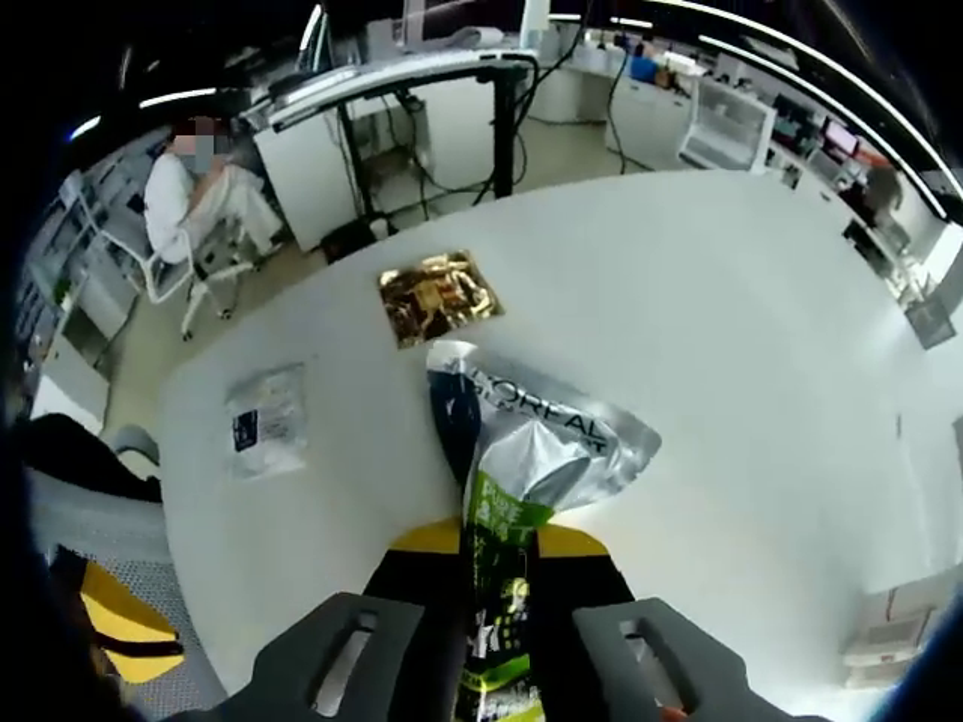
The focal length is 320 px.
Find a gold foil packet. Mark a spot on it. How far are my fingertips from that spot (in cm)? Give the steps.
Where the fingertips would meet: at (528, 506), depth ~ 12.8 cm
Gold foil packet: at (437, 297), depth ~ 18.2 cm
Forward = object depth - fingertip depth = 18.2 - 12.8 = 5.4 cm
Right of the fingertips ~ -4.9 cm
Down from the fingertips ~ -10.2 cm
Total distance = sqrt(forward**2 + right**2 + down**2) = sqrt(5.4**2 + (-4.9)**2 + (-10.2)**2) = 12.5 cm
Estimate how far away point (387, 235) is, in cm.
116.4
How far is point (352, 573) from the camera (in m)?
0.106
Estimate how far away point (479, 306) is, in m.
0.178
